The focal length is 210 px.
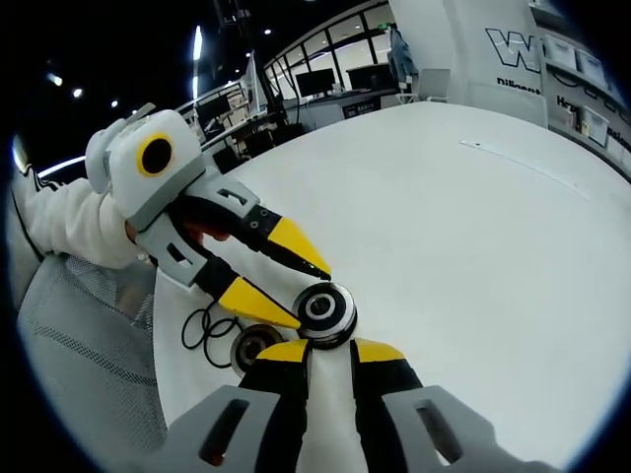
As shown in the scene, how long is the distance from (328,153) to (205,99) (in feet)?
18.89

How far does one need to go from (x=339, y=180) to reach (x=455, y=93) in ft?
6.67

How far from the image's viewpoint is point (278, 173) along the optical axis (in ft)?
1.24

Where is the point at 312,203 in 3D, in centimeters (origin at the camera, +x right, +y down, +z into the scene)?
(-1.7, -4.9, 25.9)

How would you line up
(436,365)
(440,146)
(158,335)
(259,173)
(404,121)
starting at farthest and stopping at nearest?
1. (404,121)
2. (259,173)
3. (440,146)
4. (158,335)
5. (436,365)

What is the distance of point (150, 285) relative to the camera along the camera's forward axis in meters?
0.23

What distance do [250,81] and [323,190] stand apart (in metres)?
0.71

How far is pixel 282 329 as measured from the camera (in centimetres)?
14.1

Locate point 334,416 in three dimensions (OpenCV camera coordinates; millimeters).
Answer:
(5, 98, 88)

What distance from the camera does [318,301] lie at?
0.420 ft

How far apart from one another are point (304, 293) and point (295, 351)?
51mm

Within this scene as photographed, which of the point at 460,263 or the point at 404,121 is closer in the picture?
the point at 460,263

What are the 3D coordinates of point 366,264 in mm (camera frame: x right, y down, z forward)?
(33, 18, 165)

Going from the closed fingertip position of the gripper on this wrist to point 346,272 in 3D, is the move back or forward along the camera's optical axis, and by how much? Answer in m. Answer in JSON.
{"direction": "forward", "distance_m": 0.040}

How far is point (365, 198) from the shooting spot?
0.24m

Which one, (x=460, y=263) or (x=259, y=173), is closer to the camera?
(x=460, y=263)

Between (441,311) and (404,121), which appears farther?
(404,121)

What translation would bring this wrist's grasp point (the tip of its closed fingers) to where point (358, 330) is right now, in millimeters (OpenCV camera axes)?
(17, -4, 1)

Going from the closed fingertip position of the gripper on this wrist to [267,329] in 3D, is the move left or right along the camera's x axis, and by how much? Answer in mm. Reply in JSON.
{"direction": "left", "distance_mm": 41}

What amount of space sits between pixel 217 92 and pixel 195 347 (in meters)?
5.98

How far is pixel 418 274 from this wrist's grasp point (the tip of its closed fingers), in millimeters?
78

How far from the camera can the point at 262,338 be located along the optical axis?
0.384ft

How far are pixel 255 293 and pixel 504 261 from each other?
187 mm

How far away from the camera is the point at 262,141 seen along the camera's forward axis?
322.1cm

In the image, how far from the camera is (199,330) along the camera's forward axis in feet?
0.51

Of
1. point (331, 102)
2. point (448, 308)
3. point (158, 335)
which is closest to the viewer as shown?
point (448, 308)

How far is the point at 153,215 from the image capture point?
0.11 meters
